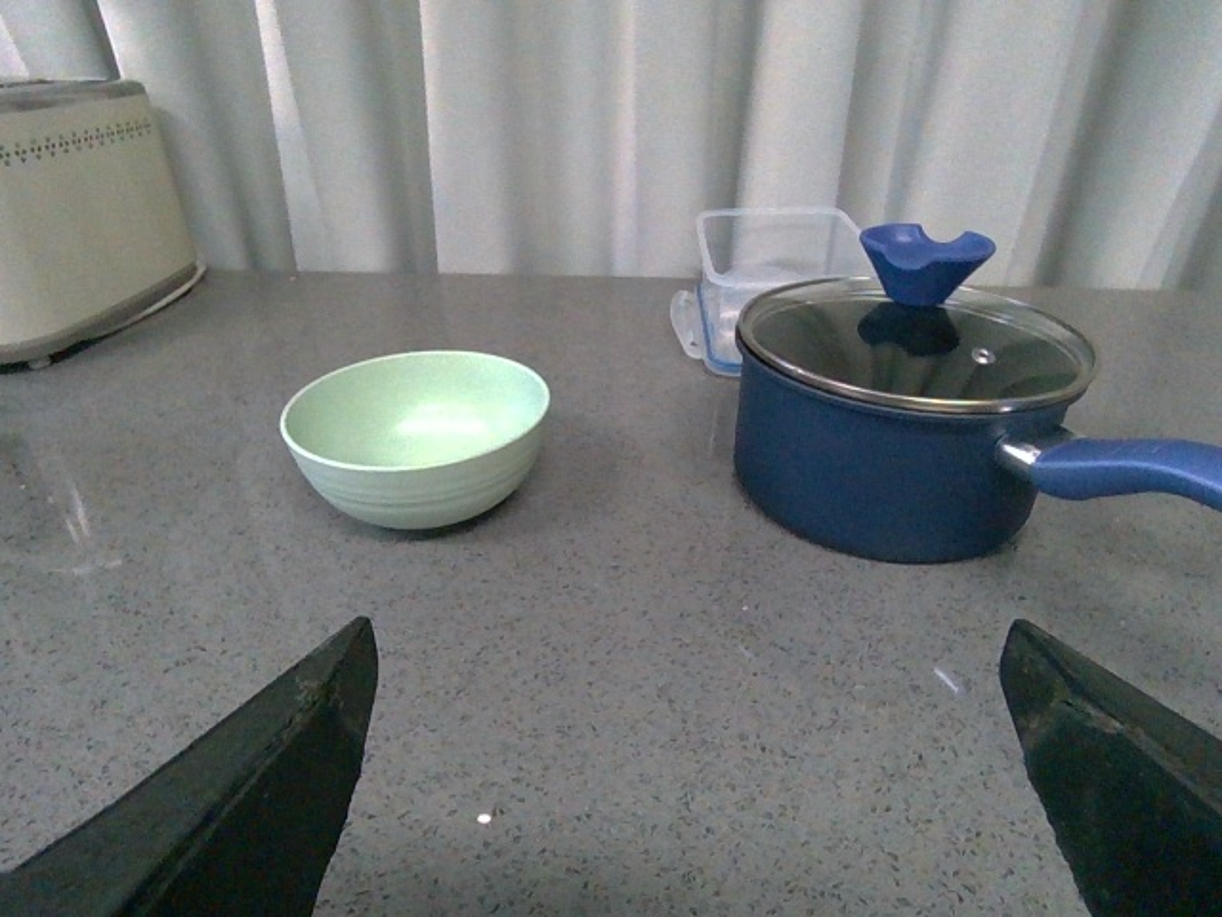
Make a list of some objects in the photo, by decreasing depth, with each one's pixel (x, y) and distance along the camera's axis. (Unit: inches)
- clear plastic container: [745, 253], 29.2 in
- white curtain: [1083, 138], 28.3 in
- beige toaster: [96, 239], 23.8 in
- light green bowl: [417, 440], 17.7 in
- blue pot with lid: [909, 413], 12.7 in

